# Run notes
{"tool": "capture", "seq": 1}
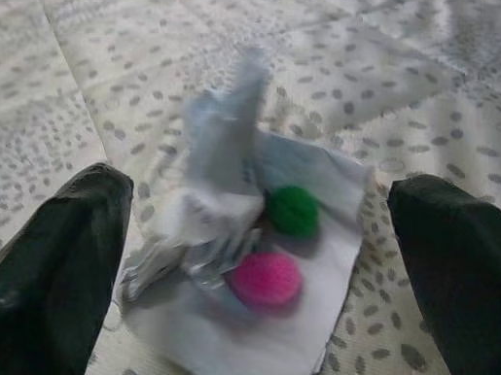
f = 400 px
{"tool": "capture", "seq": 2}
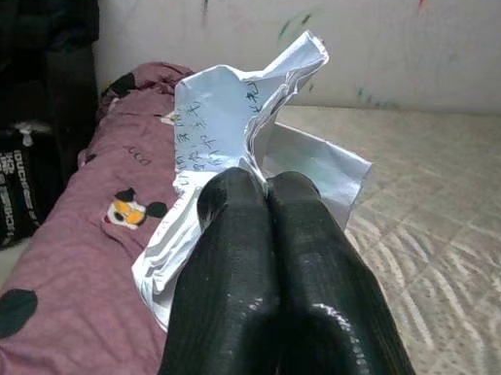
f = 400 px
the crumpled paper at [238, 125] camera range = 12.5 centimeters
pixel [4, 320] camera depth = 52.5 centimeters
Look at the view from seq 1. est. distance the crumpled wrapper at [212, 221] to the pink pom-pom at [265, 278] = 2.4 centimeters
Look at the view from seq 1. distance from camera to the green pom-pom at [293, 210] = 13.8 centimeters
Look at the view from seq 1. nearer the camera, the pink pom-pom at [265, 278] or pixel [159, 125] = The pink pom-pom at [265, 278]
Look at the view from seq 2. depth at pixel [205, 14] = 125.0 centimeters
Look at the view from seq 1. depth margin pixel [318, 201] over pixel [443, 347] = 6.9 centimeters
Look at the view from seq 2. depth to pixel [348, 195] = 12.7 centimeters
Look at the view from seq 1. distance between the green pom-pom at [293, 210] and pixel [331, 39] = 15.6 centimeters
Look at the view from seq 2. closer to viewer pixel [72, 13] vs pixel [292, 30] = Pixel [72, 13]
